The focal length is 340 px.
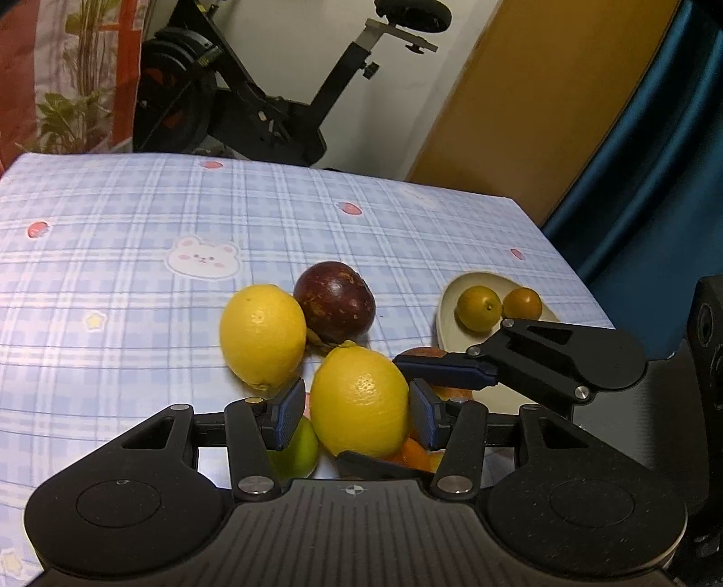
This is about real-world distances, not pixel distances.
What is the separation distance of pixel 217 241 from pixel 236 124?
2.709ft

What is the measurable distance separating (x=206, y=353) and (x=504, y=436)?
0.187 m

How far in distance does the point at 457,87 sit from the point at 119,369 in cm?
63.5

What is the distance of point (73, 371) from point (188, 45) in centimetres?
99.0

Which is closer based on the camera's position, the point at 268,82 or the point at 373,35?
the point at 373,35

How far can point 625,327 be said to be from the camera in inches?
18.05

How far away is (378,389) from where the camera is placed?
0.141 m

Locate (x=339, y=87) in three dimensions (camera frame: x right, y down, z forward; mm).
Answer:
(-36, -577, 779)

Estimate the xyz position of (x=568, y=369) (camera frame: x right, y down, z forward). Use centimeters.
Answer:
(11.0, 3.5, 14.3)

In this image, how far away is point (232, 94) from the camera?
2.682 feet

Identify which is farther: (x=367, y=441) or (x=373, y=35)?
(x=373, y=35)

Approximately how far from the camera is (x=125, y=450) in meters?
0.062

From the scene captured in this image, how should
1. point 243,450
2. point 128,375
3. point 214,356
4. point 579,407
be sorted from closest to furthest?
1. point 243,450
2. point 579,407
3. point 128,375
4. point 214,356

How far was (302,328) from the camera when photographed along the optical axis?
0.198 m

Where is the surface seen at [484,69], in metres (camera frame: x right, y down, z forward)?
(0.232, -0.407, 0.457)

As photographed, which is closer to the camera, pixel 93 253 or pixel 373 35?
pixel 93 253

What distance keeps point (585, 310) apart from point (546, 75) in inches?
16.53

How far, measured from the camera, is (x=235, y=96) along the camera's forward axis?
81.6cm

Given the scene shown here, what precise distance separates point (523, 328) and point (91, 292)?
295 mm

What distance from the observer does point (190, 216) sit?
0.933 ft

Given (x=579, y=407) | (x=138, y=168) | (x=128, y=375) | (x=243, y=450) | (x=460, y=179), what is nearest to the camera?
(x=243, y=450)

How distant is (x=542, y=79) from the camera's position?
0.433m

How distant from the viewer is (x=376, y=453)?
0.136 metres
